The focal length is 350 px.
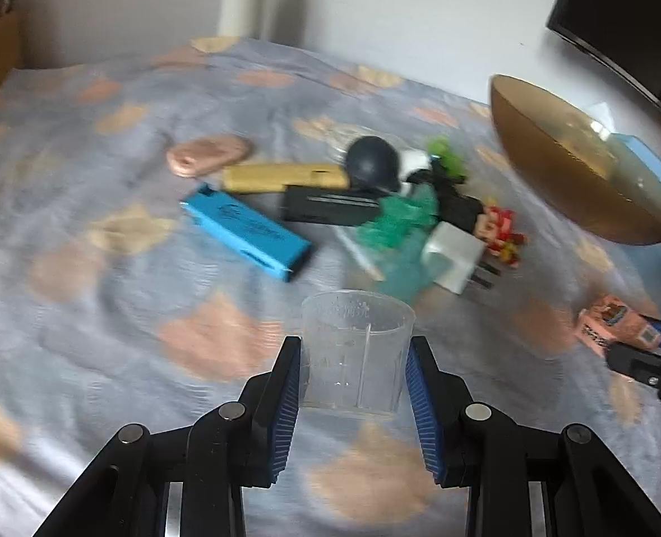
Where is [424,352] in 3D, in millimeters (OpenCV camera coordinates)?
(29, 26, 103)

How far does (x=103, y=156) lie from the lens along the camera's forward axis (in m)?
0.213

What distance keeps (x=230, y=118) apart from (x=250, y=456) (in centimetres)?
25.9

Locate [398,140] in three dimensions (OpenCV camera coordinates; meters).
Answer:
(0.061, -0.116, 0.295)

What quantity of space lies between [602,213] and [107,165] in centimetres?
38.1

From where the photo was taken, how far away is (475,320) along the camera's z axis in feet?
0.592

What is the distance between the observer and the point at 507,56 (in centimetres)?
38.4

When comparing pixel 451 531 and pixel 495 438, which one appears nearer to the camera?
pixel 495 438

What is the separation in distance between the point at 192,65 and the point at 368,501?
380 millimetres

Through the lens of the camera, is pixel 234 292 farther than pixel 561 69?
No

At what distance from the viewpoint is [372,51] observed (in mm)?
389

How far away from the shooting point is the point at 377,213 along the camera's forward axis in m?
0.210

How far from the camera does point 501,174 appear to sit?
29.9cm

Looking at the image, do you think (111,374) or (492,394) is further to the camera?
(492,394)

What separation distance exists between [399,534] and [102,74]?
0.458 metres

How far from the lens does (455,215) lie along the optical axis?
196 mm

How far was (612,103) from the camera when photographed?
418mm
